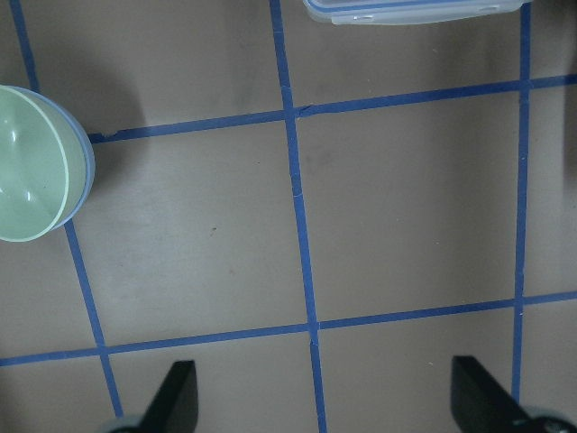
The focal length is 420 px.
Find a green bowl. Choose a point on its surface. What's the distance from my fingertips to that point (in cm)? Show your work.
Where the fingertips would meet: at (321, 367), depth ≈ 16.0 cm
Green bowl: at (42, 158), depth ≈ 41.9 cm
Forward = object depth - fingertip depth = 41.9 - 16.0 = 25.9 cm
Right of the fingertips ≈ -26.0 cm
Down from the fingertips ≈ -11.6 cm
Distance = sqrt(forward^2 + right^2 + down^2) = sqrt(25.9^2 + (-26.0)^2 + (-11.6)^2) = 38.5 cm
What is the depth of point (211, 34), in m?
0.401
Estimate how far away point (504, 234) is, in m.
0.456
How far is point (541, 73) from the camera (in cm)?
41.4
